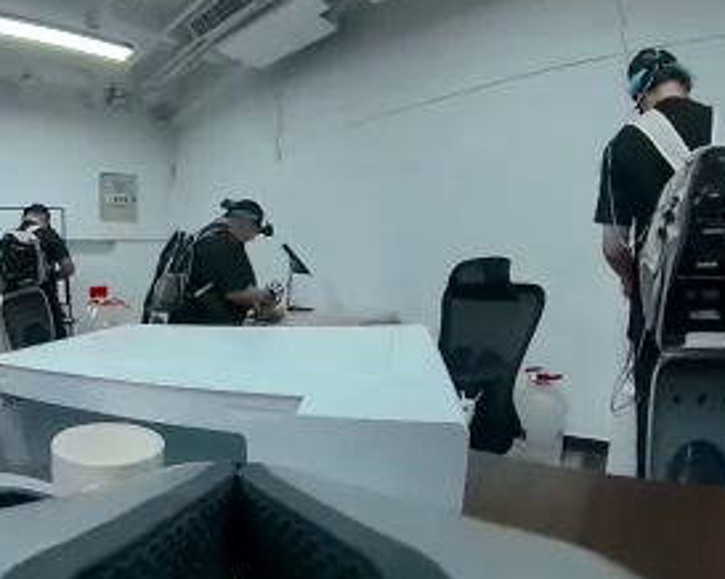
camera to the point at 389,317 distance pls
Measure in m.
2.7 meters

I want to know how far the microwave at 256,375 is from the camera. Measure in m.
0.3 meters

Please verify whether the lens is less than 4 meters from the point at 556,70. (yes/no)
Yes

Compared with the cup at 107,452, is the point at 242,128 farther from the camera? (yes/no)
Yes

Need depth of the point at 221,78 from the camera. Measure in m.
3.6 meters

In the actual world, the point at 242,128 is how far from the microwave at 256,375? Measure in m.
3.7 meters

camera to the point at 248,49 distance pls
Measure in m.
2.7 meters

